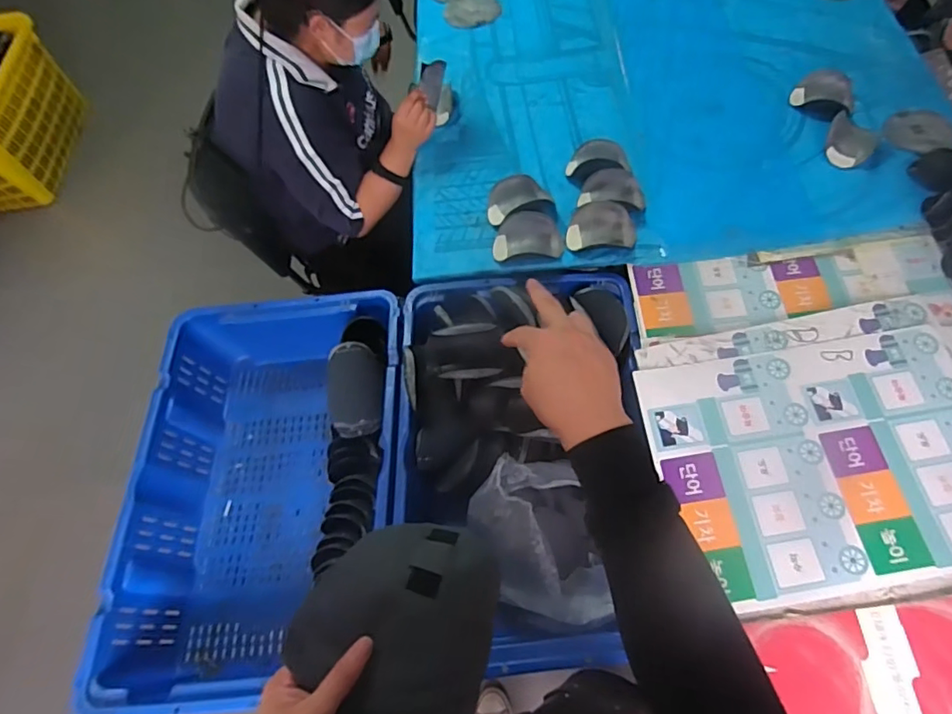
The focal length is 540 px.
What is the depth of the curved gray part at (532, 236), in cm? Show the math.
Endpoints: (492, 246), (563, 246)
True size ≈ 14.2 cm
Apparent size = 563 - 492 = 71 px
Depth = focal length · true size / apparent size = 540 · 14.2 / 71 = 108.0 cm
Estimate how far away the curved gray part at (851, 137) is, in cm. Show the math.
Endpoints: (830, 123), (871, 157)
True size ≈ 11.5 cm
Apparent size = √((871 - 830)² + (157 - 123)²) = 53 px
Depth = focal length · true size / apparent size = 540 · 11.5 / 53 = 117.2 cm
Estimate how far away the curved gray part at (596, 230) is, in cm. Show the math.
Endpoints: (566, 231), (636, 231)
True size ≈ 13.7 cm
Apparent size = 636 - 566 = 70 px
Depth = focal length · true size / apparent size = 540 · 13.7 / 70 = 105.7 cm
